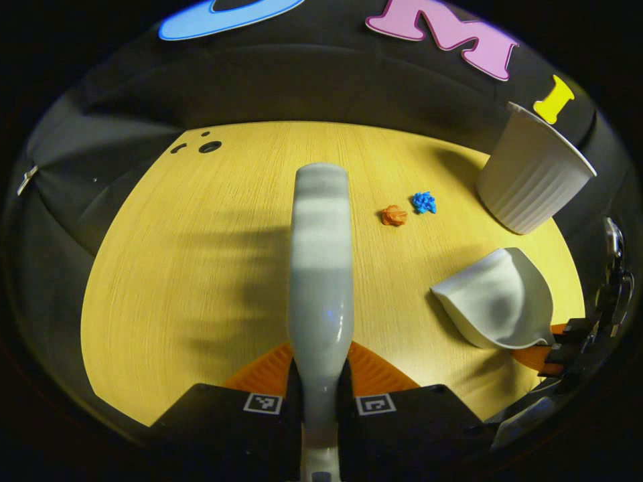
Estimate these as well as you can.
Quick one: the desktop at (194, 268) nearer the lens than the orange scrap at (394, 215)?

yes

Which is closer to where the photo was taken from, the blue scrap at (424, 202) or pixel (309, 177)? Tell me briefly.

Checking the blue scrap at (424, 202) against pixel (309, 177), the one with less depth is pixel (309, 177).

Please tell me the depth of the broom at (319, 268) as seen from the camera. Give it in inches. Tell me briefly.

The estimated depth of the broom at (319, 268) from the camera is 4.1 in.

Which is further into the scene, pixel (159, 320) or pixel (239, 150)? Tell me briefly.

Comparing how far pixel (159, 320) and pixel (239, 150) are from the camera, the farther is pixel (239, 150).

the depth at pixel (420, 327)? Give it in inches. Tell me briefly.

The z-distance from the camera to pixel (420, 327) is 8.5 in.

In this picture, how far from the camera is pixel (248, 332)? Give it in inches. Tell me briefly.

In camera coordinates, pixel (248, 332) has a depth of 7.7 in.

